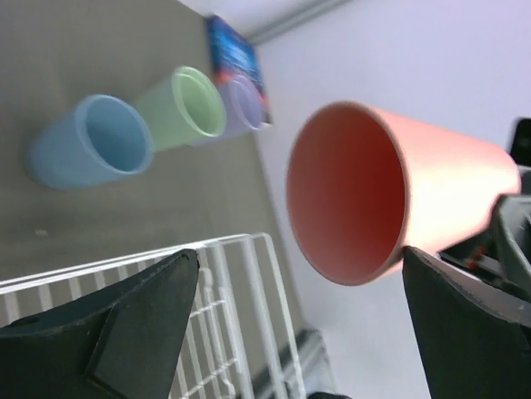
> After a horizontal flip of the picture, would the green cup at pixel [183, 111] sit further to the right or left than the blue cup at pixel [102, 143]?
Left.
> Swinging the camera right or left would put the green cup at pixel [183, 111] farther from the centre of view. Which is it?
Right.
